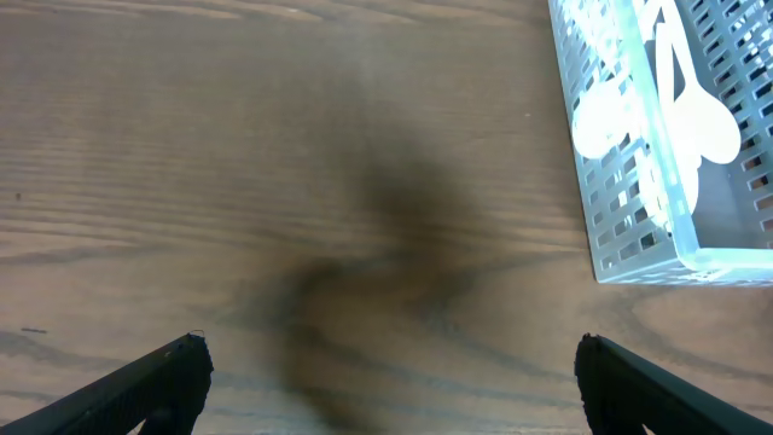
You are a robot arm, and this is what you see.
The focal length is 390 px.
lateral move to align with the white basket at (628,261): 124 millimeters right
